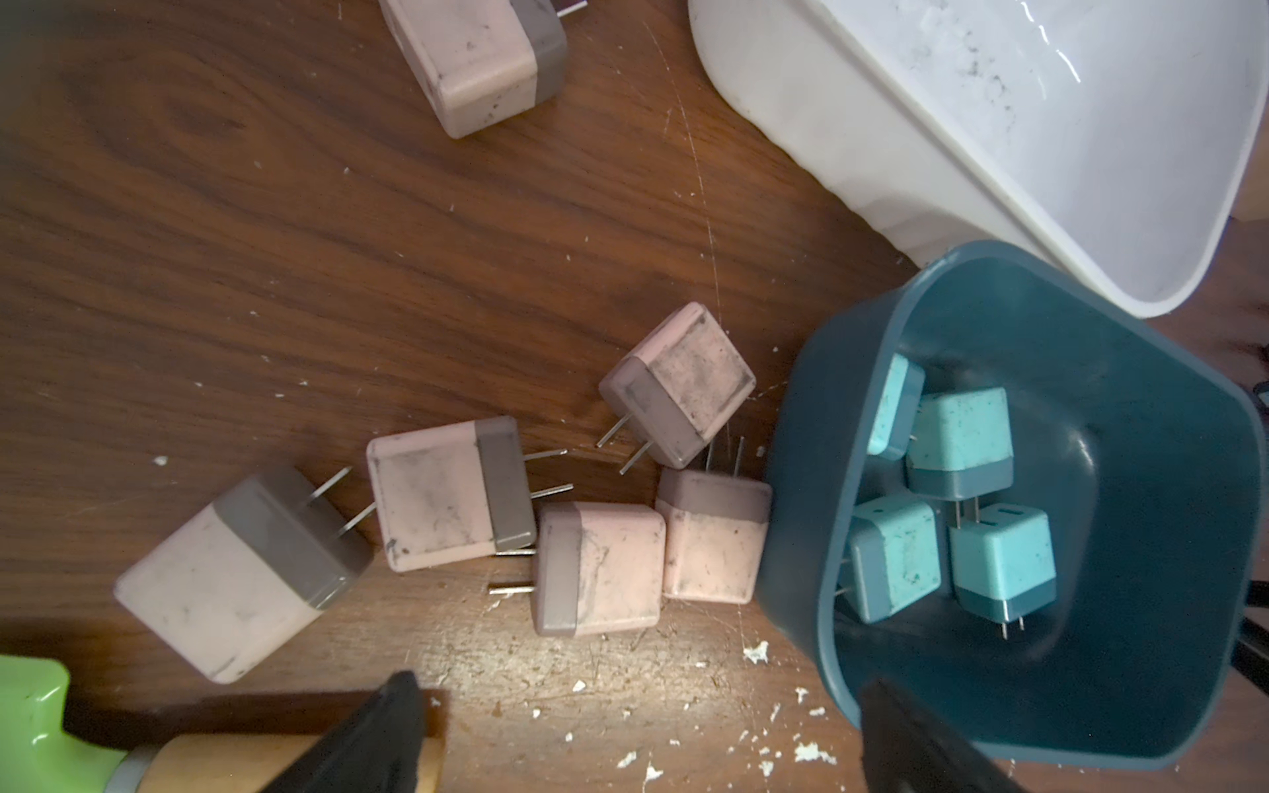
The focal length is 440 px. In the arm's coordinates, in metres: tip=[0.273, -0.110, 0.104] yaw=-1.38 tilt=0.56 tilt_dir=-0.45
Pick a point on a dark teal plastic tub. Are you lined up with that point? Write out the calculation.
Dark teal plastic tub: at (1139, 436)
Spot straight below the gripper: (573, 573)
Gap right in the image ≈ 0.286 m
Gap up in the image ≈ 0.037 m
Image right, in the arm's axes = (cos(yaw), sin(yaw)) = (cos(-1.38), sin(-1.38)) = (0.190, -0.982)
Image up, in the arm's axes = (-sin(yaw), cos(yaw)) = (0.982, 0.190)
Move = gap right * image right + gap up * image up = 0.286 * (0.190, -0.982) + 0.037 * (0.982, 0.190) = (0.091, -0.274) m
Target = tip + move = (0.273, -0.110) + (0.091, -0.274) = (0.364, -0.384) m
Length of the move = sqrt(0.091^2 + (-0.274)^2) = 0.289 m
Lined up (within 0.02 m)? 0.289 >= 0.02, so no
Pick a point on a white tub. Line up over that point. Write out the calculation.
White tub: at (1046, 125)
Spot straight below the gripper: (573, 573)
Gap right in the image ≈ 0.254 m
Gap up in the image ≈ 0.189 m
Image right, in the arm's axes = (cos(yaw), sin(yaw)) = (cos(-1.38), sin(-1.38)) = (0.190, -0.982)
Image up, in the arm's axes = (-sin(yaw), cos(yaw)) = (0.982, 0.190)
Move = gap right * image right + gap up * image up = 0.254 * (0.190, -0.982) + 0.189 * (0.982, 0.190) = (0.234, -0.214) m
Target = tip + move = (0.273, -0.110) + (0.234, -0.214) = (0.507, -0.324) m
Length of the move = sqrt(0.234^2 + (-0.214)^2) = 0.317 m
Lined up to begin with (within 0.02 m)? 0.317 >= 0.02, so no
